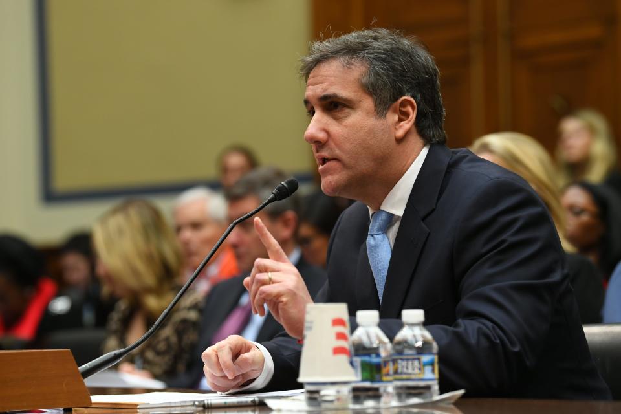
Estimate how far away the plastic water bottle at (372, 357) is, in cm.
308.4
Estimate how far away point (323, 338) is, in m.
2.975
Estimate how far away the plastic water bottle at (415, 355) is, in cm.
308.8
